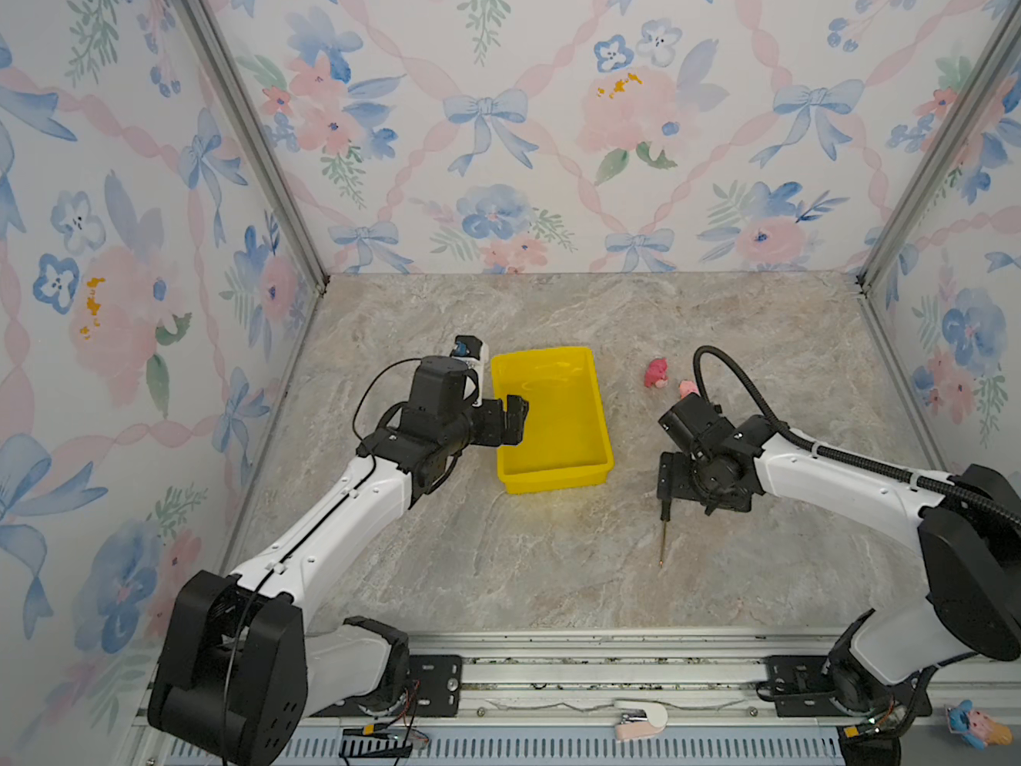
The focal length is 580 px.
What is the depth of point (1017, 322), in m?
0.87
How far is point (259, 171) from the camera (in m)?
1.02
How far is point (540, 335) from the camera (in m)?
1.13
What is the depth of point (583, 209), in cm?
113.2
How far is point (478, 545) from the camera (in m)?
0.88
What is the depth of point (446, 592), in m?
0.83
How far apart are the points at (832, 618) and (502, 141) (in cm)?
91.5
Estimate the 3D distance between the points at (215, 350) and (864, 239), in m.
1.22
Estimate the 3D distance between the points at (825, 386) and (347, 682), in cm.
88.9
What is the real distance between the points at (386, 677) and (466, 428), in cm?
29.5
